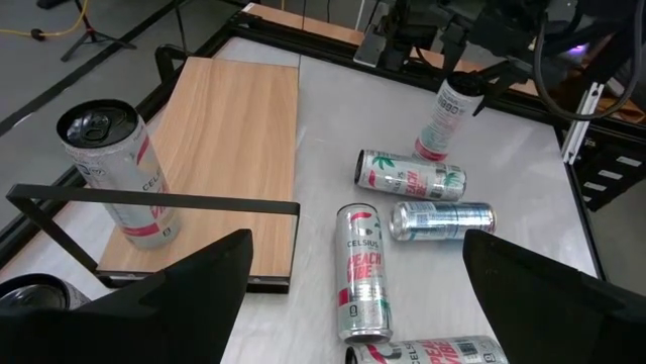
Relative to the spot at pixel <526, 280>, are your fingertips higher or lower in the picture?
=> higher
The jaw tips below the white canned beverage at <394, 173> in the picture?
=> yes
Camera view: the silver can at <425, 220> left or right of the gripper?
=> right
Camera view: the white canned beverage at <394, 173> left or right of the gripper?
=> right
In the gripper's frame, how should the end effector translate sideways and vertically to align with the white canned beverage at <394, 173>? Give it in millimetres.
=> right 86, then down 88
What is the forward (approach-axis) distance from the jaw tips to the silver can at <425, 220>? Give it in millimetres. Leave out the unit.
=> 290
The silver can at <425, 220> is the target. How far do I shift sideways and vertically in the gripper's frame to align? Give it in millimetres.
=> right 119, then down 135
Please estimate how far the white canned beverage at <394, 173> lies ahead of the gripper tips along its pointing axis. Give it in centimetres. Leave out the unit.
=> 34.8
